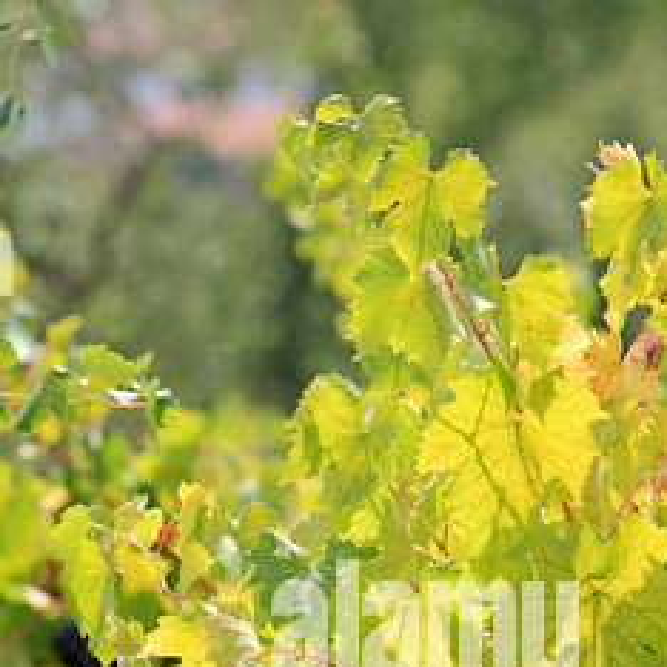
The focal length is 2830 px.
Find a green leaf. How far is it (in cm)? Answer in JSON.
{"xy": [634, 625], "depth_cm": 153.9}
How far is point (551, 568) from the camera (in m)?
1.54
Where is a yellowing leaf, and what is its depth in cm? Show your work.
Location: (508, 454)
Edges: (426, 471), (602, 414)
Size in pixels = sqrt((602 - 426)^2 + (471 - 414)^2) = 185 px
Physical size: about 10.4 cm
Depth = focal length * physical size / size in pixels = 2830 * 10.4 / 185 = 159.1 cm
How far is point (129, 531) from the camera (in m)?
1.71
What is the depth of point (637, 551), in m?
1.54
